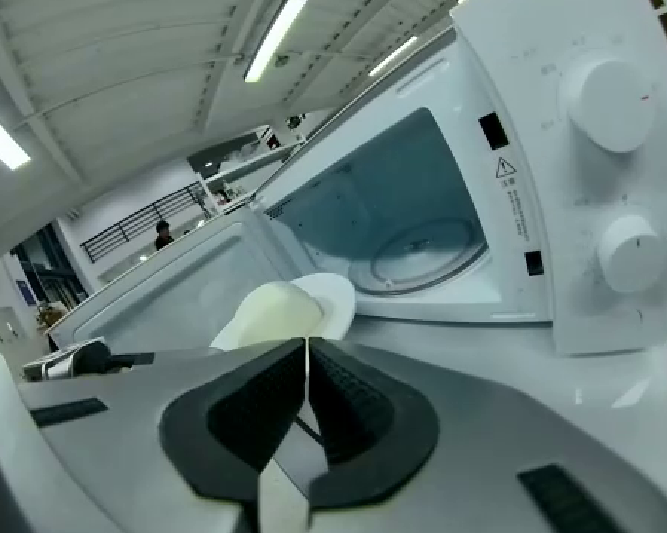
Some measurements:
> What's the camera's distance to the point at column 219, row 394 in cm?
Approximately 5.9 cm.
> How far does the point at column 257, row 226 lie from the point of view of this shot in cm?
Approximately 35.8 cm.
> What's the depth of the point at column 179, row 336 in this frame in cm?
Approximately 28.2 cm.
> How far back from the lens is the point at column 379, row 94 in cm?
Approximately 11.5 cm.
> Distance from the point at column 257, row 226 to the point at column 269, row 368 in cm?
Approximately 31.4 cm.
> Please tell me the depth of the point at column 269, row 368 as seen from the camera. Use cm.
Approximately 8.1 cm.
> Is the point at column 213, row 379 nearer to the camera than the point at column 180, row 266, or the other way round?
The point at column 213, row 379.
